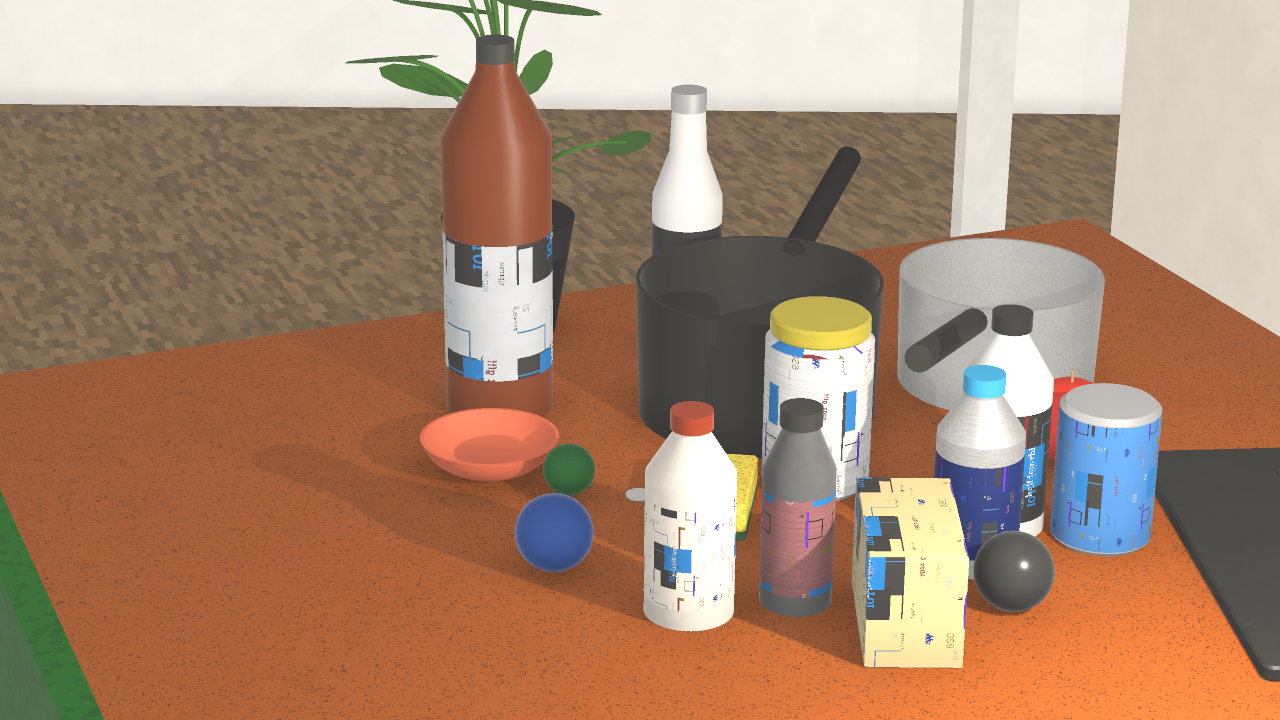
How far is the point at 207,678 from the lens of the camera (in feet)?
5.871

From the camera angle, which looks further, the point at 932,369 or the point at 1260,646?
the point at 932,369

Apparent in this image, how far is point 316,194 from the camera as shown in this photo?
4.600 metres

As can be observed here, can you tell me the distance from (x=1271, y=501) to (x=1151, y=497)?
12.1 cm

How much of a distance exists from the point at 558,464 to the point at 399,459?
0.150 m

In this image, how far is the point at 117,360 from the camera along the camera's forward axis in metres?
2.290

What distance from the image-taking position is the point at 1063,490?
196.2cm

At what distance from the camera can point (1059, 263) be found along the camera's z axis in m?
2.291

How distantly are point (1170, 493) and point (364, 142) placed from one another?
300.8cm

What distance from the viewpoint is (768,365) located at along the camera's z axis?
2.024 metres

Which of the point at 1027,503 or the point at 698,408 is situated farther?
the point at 1027,503

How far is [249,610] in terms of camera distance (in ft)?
6.161

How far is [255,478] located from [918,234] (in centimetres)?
250.1

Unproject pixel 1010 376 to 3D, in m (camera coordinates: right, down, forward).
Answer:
(0.268, 0.012, 1.941)

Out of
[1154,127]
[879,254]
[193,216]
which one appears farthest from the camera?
[193,216]

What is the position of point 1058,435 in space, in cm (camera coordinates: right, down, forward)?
(30.6, 5.5, 196.1)

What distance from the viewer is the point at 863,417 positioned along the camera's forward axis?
2.028 metres
